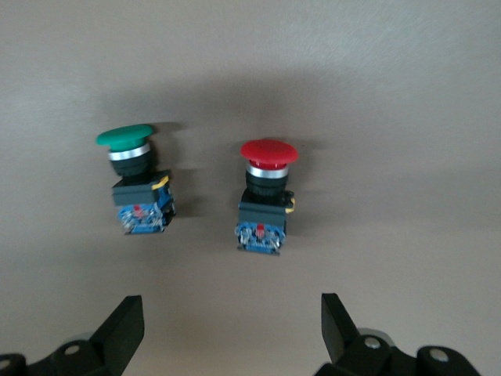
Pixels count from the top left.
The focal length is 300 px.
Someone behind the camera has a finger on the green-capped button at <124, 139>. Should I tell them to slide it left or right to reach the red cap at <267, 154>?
right
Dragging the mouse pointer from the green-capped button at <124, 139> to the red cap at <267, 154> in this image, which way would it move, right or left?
right
